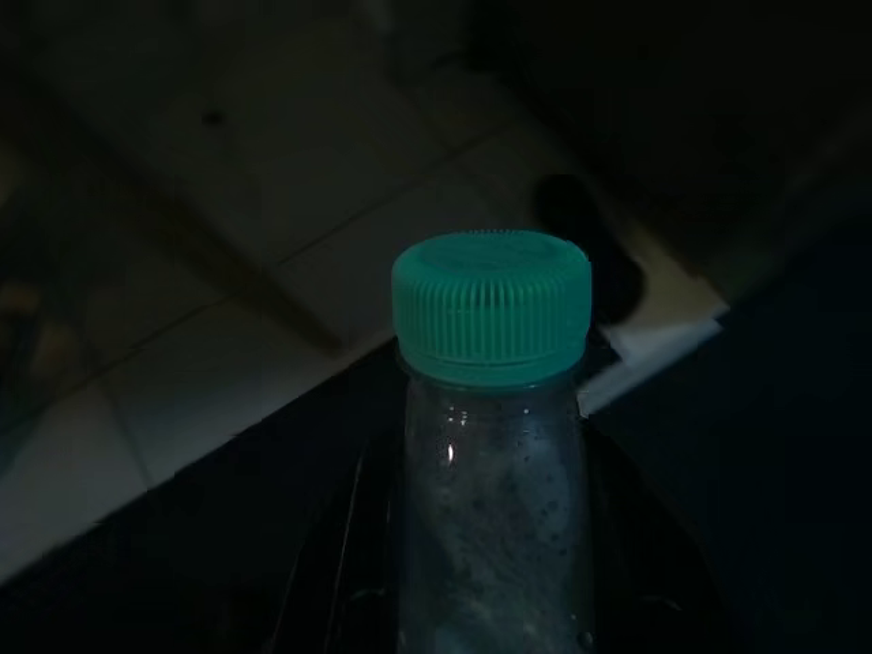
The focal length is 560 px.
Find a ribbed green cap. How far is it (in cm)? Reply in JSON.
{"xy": [493, 305], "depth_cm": 7.0}
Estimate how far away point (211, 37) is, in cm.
85.6
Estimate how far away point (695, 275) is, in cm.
67.5
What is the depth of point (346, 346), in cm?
68.9
